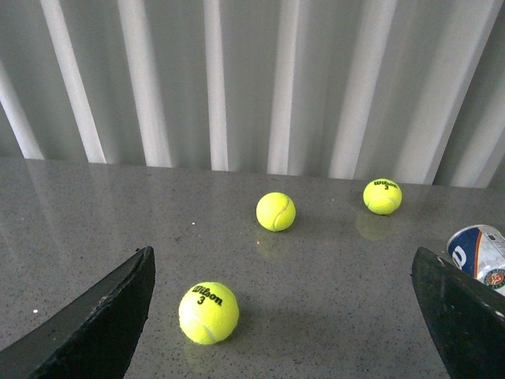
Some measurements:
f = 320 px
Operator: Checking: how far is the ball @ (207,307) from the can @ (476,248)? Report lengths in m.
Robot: The distance separating the ball @ (207,307) and the can @ (476,248) is roughly 0.349 m.
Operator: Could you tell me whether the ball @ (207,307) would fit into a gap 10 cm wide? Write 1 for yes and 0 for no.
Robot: 1
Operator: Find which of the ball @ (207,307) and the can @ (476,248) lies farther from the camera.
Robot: Depth comparison of the ball @ (207,307) and the can @ (476,248): the farther is the can.
